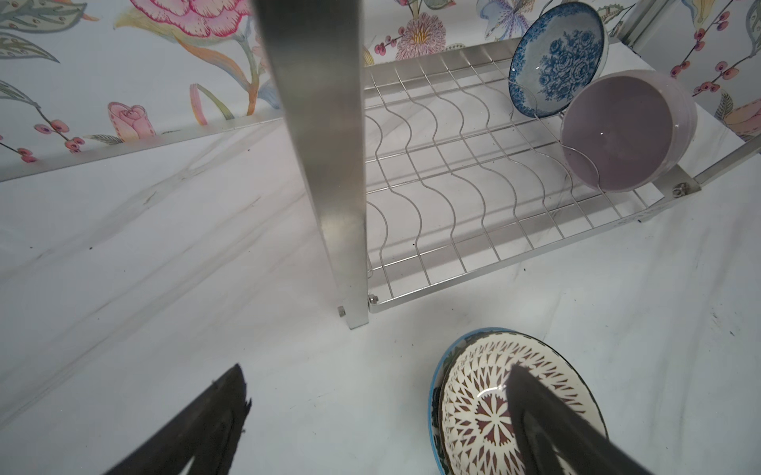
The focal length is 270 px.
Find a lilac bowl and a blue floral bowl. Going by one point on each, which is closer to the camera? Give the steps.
Lilac bowl: pixel (630, 121), depth ~ 27.5 cm
Blue floral bowl: pixel (561, 53), depth ~ 35.8 cm
Depths: 27.5 < 35.8
Closer to the camera: lilac bowl
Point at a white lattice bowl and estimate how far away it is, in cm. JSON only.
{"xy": [477, 428], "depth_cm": 21.9}
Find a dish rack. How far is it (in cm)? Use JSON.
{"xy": [469, 198], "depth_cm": 34.4}
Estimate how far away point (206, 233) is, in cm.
31.6
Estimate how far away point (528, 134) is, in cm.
39.6
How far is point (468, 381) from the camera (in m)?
0.23
